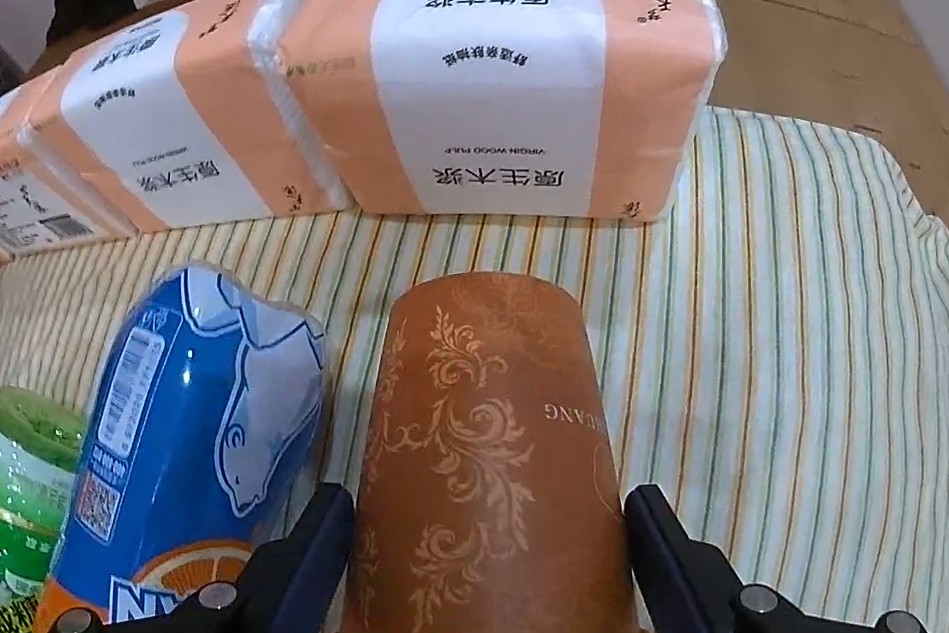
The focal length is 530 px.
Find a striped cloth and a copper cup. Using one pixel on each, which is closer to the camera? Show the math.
Striped cloth: pixel (807, 362), depth ≈ 15.4 cm
Copper cup: pixel (491, 532), depth ≈ 9.0 cm
Compare the depths: 9.0 < 15.4
Closer: copper cup
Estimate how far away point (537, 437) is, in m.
0.101
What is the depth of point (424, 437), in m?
0.103
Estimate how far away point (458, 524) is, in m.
0.092
